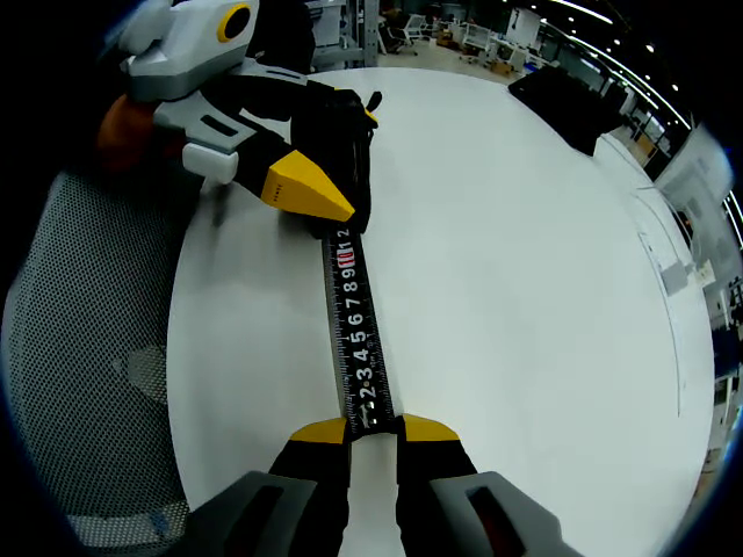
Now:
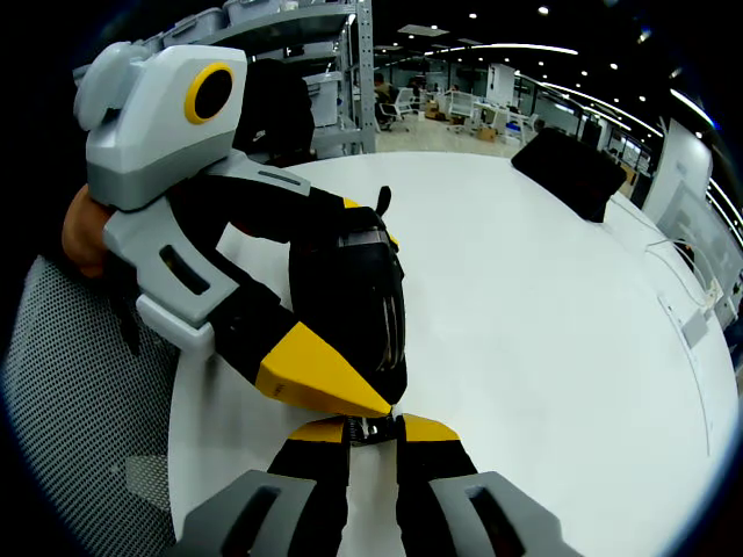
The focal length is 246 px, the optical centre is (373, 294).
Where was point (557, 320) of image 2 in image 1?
[523, 209]
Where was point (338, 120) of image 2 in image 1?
[340, 40]
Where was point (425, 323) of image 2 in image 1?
[398, 187]
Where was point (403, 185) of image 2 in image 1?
[398, 96]
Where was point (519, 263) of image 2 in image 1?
[493, 161]
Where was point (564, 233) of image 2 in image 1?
[548, 152]
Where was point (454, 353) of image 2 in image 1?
[421, 211]
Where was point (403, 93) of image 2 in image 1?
[414, 19]
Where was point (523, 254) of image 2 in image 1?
[499, 155]
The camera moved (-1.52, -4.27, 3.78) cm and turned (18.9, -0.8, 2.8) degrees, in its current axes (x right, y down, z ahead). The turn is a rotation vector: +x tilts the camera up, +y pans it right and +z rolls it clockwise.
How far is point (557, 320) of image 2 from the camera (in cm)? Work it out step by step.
Same point in image 1: (523, 209)
Lens distortion: too large to triangulate
Estimated depth ≈ 16.3 cm
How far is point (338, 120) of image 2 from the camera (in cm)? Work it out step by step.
Same point in image 1: (340, 40)
Lens distortion: too large to triangulate
Estimated depth ≈ 81.7 cm
